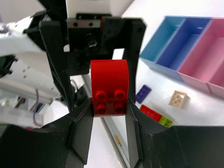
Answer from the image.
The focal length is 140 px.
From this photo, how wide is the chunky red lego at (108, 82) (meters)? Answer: The real width of the chunky red lego at (108, 82) is roughly 0.032 meters.
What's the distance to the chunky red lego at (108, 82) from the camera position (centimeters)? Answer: The chunky red lego at (108, 82) is at a depth of 11.5 centimeters.
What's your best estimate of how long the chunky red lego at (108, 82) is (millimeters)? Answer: Taking its longest dimension, the chunky red lego at (108, 82) measures about 54 millimeters.
